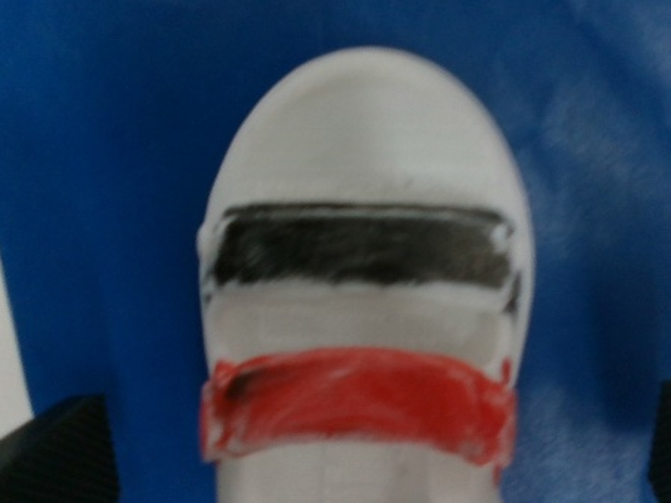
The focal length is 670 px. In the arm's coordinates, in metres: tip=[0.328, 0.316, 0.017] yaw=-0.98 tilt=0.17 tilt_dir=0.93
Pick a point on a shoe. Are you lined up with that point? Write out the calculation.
Shoe: pixel (363, 326)
Where the gripper would land: (408, 429)
Offset right in the picture ≈ -0.008 m
Offset up in the picture ≈ 0.022 m
Picture right, in the arm's axes = (cos(yaw), sin(yaw)) = (cos(-0.98), sin(-0.98)) = (0.557, -0.830)
Picture up, in the arm's axes = (-sin(yaw), cos(yaw)) = (0.830, 0.557)
Move = offset right * picture right + offset up * picture up = -0.008 * (0.557, -0.830) + 0.022 * (0.830, 0.557) = (0.014, 0.019) m
Goal = tip + move = (0.328, 0.316) + (0.014, 0.019) = (0.342, 0.335) m
Distance to move = sqrt(0.014^2 + 0.019^2) = 0.024 m
Lined up (within 0.02 m)? 0.024 >= 0.02, so no
